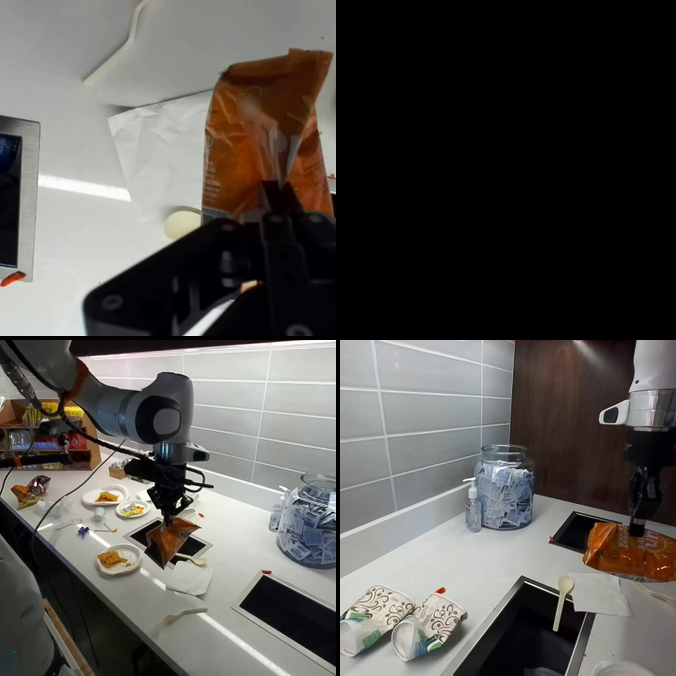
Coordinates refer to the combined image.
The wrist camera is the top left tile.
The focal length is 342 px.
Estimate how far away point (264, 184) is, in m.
0.160
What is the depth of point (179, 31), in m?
0.328
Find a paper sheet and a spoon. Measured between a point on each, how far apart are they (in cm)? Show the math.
Paper sheet: at (160, 149), depth ≈ 35.8 cm
Spoon: at (182, 224), depth ≈ 37.9 cm
Gap in the image plane ≈ 8.5 cm
Depth gap = 37.9 − 35.8 = 2.1 cm
Total distance = √(gap in the image plane² + depth gap²) = √(8.5² + 2.1²) = 8.8 cm
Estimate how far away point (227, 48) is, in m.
0.334
